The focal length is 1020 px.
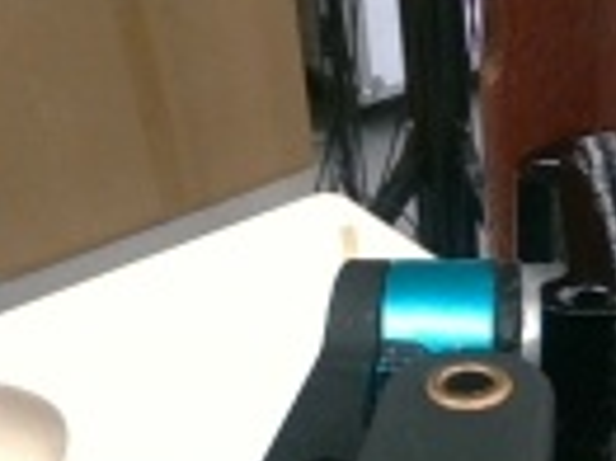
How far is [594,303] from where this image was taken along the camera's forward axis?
0.270 feet

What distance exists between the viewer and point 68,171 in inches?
84.08

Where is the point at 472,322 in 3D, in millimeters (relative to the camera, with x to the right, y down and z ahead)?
(14, 8, 88)

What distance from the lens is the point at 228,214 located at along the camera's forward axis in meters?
2.32

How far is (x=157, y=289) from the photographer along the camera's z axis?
0.80 metres

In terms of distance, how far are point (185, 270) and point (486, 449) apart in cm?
75.5

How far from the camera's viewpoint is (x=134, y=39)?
210.0 centimetres

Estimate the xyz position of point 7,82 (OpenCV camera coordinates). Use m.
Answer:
(-0.543, -0.278, 2.012)

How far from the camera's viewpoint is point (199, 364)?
705 millimetres

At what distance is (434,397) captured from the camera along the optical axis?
2.77 inches

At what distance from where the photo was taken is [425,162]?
166.2cm

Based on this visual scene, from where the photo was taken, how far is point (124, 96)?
2.14 metres

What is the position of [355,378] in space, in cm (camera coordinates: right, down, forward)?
(0.4, 1.2, 8.4)
